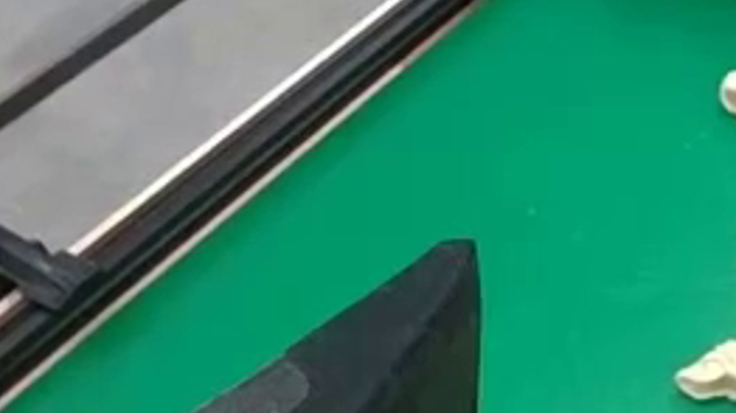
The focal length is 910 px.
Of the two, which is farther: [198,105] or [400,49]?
[198,105]

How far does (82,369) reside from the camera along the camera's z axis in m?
0.413

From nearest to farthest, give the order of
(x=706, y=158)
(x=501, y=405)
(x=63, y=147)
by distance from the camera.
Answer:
(x=501, y=405) → (x=706, y=158) → (x=63, y=147)

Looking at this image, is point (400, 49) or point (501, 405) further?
point (400, 49)

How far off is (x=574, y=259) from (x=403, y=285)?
30.9 centimetres

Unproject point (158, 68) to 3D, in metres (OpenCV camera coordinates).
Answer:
(-0.371, -0.257, 1.760)

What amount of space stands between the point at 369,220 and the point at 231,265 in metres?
0.063

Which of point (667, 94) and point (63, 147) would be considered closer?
point (667, 94)

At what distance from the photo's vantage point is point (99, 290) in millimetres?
430

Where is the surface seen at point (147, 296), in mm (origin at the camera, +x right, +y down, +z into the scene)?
(-93, 38, 430)

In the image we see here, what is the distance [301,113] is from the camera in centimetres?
47.1

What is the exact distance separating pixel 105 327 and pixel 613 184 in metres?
0.231

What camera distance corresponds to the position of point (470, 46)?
1.621ft

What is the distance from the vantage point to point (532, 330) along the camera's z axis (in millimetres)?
376

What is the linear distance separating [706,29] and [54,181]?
1340 millimetres

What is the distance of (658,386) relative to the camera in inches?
13.64

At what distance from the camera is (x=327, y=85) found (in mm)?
479

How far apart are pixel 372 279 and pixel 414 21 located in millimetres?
164

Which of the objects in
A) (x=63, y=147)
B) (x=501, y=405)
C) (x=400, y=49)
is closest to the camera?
(x=501, y=405)

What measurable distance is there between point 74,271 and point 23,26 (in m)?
1.631

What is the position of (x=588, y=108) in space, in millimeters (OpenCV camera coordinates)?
(111, -49, 447)

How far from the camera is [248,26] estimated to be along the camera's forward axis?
179.2 centimetres

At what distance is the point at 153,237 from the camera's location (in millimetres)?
437
